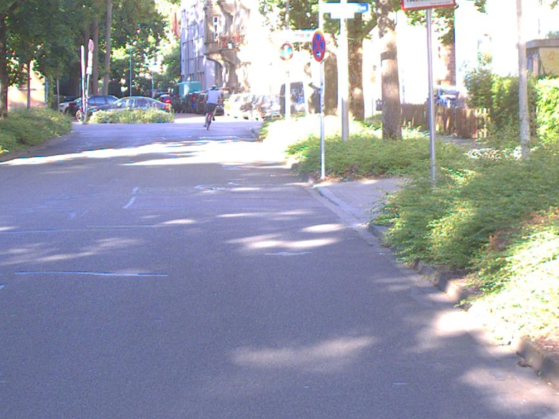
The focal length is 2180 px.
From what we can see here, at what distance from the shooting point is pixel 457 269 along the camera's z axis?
17907 mm

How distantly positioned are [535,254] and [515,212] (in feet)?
10.5

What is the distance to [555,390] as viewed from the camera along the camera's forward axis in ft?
38.2

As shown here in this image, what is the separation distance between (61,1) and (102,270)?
5260 cm

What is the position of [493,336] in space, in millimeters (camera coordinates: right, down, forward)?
(1367, 804, 14023)

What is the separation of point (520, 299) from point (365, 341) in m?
1.21

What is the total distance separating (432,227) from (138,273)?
9.29ft

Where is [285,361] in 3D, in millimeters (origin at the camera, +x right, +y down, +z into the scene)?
(31, 876, 12684)

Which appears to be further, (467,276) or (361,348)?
(467,276)

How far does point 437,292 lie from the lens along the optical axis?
669 inches

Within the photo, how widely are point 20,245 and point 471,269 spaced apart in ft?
20.1

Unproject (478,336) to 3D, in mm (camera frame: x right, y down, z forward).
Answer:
(1269, 801, 13981)

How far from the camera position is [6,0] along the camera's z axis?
5999cm

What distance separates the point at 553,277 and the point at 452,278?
3658 mm

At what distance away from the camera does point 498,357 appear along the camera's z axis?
12.9 m

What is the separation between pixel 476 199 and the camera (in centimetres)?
1955

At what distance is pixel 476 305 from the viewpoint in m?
15.3

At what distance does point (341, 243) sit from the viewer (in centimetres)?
2218

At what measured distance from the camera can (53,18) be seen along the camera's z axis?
6995 centimetres

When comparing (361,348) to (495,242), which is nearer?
(361,348)
